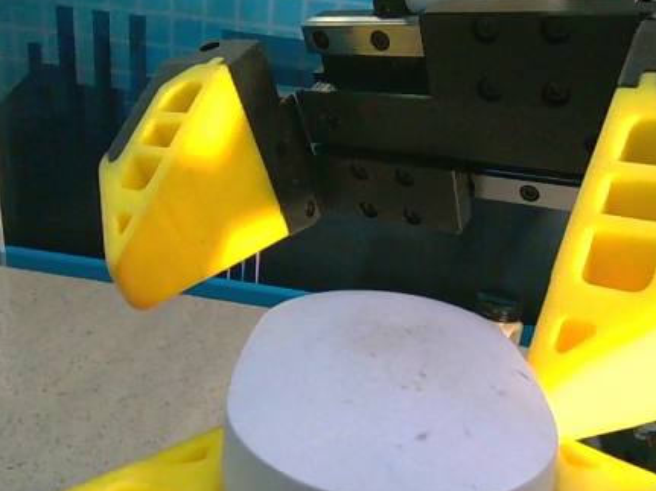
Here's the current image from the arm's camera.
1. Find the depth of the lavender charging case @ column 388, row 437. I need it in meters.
Close to 0.060 m.
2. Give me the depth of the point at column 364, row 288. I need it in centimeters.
That's 74.4 cm.
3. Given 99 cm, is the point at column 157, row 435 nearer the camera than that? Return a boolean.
True
